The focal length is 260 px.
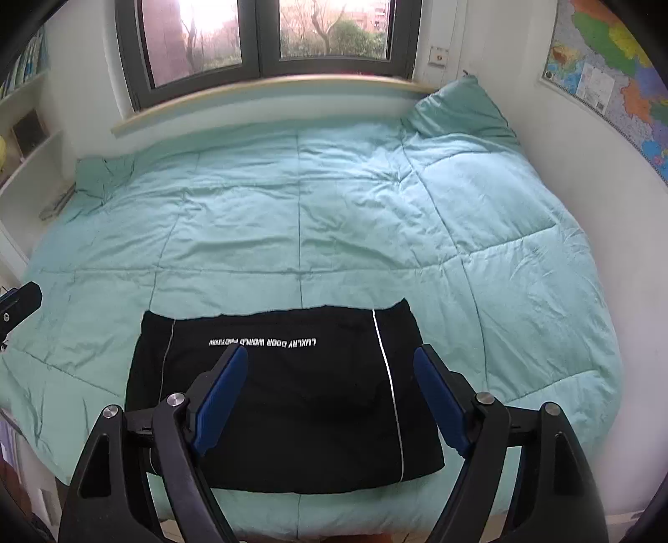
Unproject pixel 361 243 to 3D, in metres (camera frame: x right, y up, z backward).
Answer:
(0.064, 0.078, -0.570)

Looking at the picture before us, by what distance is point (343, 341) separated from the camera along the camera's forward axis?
37.4cm

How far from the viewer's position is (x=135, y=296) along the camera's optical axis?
0.480 metres

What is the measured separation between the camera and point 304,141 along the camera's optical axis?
76.8 centimetres

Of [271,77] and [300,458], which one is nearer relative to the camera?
[300,458]

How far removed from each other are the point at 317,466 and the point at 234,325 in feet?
0.805

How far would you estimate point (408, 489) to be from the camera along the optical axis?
11.09 inches

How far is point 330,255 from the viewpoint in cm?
55.8

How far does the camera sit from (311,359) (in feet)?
1.156

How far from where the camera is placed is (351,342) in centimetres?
37.7

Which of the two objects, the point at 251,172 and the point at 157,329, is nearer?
the point at 157,329

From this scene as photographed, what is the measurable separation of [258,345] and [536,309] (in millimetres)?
490

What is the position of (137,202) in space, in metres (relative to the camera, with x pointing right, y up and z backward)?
(-0.649, 0.251, -0.652)

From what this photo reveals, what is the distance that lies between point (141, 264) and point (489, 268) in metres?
0.803

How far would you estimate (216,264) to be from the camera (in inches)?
21.29

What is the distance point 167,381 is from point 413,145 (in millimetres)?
903

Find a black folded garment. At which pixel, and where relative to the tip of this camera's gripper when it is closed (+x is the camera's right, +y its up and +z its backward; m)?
(292, 396), offset (-0.058, -0.127, -0.200)

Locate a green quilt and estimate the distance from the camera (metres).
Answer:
[334,217], 0.615 metres

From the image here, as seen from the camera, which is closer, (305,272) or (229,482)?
(229,482)
